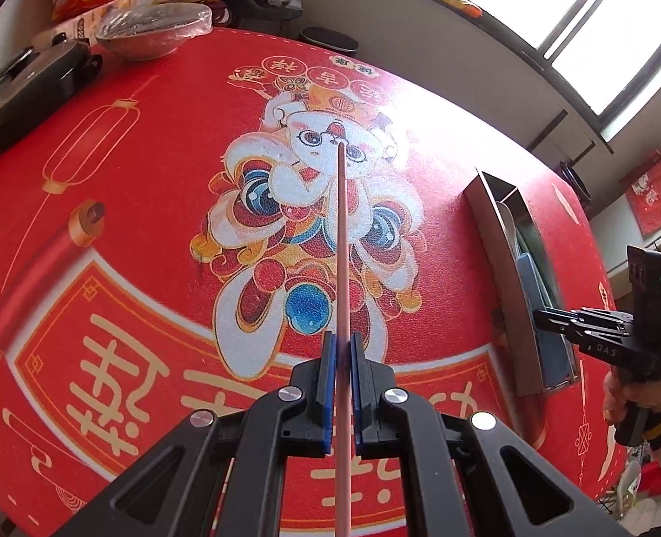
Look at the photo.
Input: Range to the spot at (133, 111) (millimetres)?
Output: 239 mm
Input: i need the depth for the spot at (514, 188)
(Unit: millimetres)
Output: 340 mm
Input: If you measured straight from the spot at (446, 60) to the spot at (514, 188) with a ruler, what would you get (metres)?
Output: 1.011 m
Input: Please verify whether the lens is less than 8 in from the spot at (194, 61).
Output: no
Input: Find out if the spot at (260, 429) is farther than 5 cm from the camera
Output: yes
